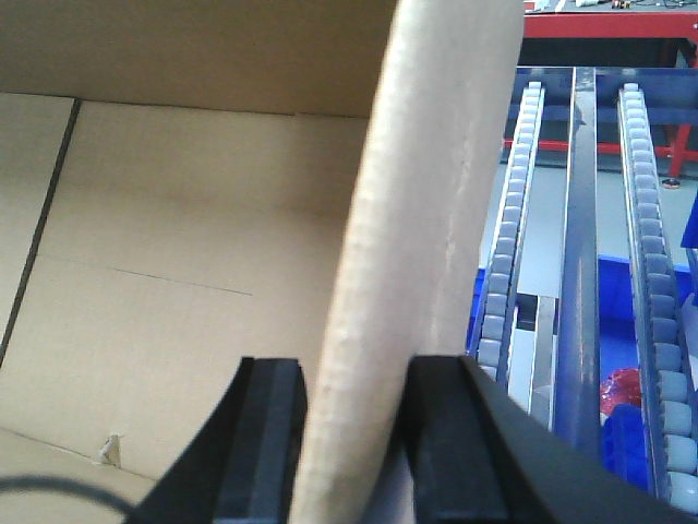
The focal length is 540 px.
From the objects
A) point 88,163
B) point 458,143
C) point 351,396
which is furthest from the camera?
point 88,163

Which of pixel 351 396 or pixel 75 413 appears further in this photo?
pixel 75 413

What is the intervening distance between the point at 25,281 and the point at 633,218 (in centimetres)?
70.6

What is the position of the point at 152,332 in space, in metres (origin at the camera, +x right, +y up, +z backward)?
(-0.130, -0.059, -0.359)

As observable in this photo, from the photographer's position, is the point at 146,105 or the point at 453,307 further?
the point at 146,105

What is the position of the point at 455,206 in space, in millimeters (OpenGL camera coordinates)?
(26, 9, -129)

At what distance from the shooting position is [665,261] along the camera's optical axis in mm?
649

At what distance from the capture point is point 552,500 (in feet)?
0.209

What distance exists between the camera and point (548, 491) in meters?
0.066

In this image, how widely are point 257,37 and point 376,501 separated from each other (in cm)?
23.1

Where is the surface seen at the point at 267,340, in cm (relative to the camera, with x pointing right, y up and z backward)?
(-4.9, -6.0, -33.4)

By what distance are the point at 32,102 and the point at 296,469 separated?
1.482 feet

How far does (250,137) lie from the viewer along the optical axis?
1.238 ft

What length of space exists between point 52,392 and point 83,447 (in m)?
0.048

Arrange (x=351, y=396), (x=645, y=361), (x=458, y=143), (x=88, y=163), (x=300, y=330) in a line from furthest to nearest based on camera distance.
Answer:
(x=645, y=361), (x=88, y=163), (x=300, y=330), (x=458, y=143), (x=351, y=396)

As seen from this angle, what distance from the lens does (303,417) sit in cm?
10.2

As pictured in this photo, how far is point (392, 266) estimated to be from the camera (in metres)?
0.090

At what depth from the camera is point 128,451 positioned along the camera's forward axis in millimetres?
343

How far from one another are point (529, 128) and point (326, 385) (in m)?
0.864

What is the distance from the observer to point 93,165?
1.351 feet

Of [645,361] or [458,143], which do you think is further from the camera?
[645,361]

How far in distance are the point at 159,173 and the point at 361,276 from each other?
1.121 feet

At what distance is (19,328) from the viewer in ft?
1.312
